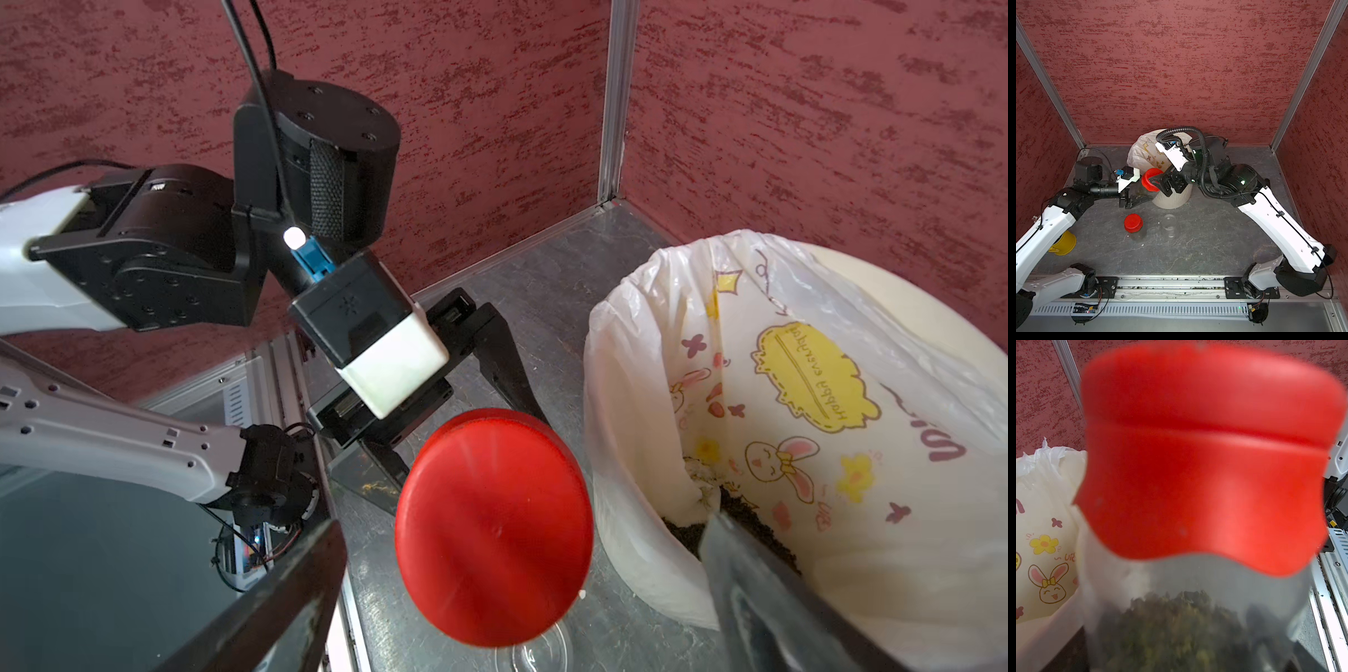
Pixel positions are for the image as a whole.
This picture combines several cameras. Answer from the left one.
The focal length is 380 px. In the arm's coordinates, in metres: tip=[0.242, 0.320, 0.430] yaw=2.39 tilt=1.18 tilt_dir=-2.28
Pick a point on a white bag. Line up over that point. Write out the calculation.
White bag: at (804, 409)
Going straight down, the gripper lands at: (531, 569)
Error right in the picture ≈ 0.230 m
Error up in the picture ≈ 0.146 m
Picture right, in the arm's axes = (cos(yaw), sin(yaw)) = (cos(2.39), sin(2.39)) = (-0.731, 0.683)
Picture up, in the arm's axes = (-sin(yaw), cos(yaw)) = (-0.683, -0.731)
Move = error right × picture right + error up × picture up = 0.230 × (-0.731, 0.683) + 0.146 × (-0.683, -0.731) = (-0.268, 0.050) m
Goal = tip + move = (0.242, 0.320) + (-0.268, 0.050) = (-0.026, 0.370) m
Distance to move = √((-0.268)² + 0.050²) = 0.273 m
Lined up before moving (within 0.02 m)? 0.273 ≥ 0.02, so no
